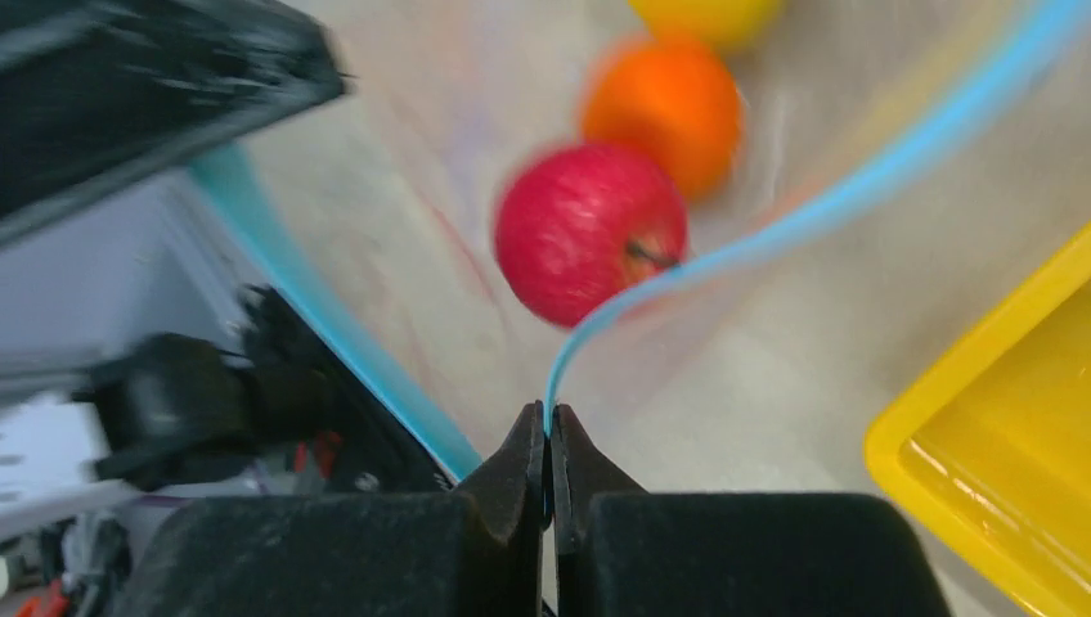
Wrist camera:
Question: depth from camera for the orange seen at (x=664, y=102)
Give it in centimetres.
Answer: approximately 22.6 centimetres

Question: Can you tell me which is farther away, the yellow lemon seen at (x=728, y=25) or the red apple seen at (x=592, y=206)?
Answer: the yellow lemon

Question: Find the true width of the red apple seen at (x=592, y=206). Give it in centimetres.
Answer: approximately 6.9 centimetres

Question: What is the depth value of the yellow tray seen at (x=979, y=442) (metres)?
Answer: approximately 0.237 metres

